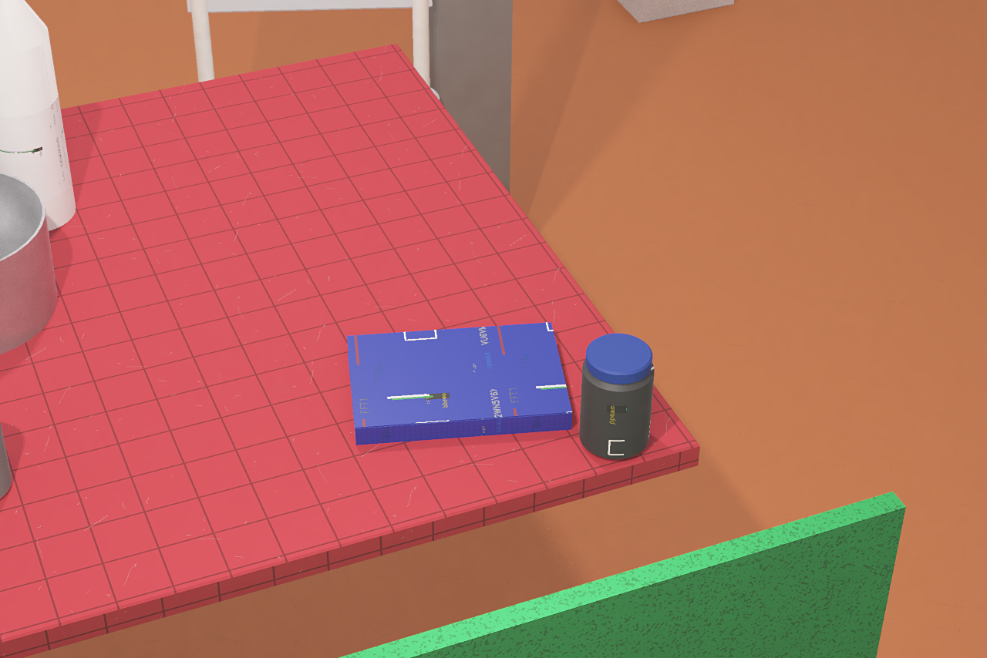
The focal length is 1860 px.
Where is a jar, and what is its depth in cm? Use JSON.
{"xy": [616, 396], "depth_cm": 178.0}
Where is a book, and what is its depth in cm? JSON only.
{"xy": [456, 384], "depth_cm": 189.3}
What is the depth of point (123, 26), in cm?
443.6
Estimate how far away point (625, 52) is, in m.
4.357
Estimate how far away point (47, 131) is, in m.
2.070
